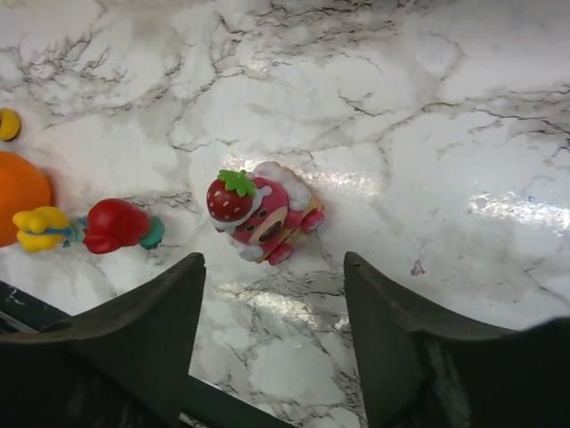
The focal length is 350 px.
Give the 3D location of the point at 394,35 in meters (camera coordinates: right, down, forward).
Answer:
(0.062, -0.105, 0.202)

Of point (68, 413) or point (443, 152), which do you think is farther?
point (443, 152)

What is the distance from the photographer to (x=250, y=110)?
0.232 metres

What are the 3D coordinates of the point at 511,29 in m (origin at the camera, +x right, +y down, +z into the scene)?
(0.117, -0.097, 0.180)

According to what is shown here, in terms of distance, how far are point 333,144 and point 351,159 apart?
0.58 inches

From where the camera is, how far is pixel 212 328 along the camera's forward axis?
229 mm

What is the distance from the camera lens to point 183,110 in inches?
9.93

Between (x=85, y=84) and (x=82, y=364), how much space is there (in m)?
0.300

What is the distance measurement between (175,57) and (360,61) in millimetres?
139

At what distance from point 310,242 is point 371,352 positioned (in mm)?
110

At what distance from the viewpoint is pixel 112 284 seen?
0.862 ft

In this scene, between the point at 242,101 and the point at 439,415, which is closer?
the point at 439,415

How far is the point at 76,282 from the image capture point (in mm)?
277

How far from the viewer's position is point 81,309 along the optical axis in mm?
272

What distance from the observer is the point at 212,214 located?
0.516ft

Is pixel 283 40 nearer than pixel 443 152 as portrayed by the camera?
No

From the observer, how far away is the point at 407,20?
0.656 ft
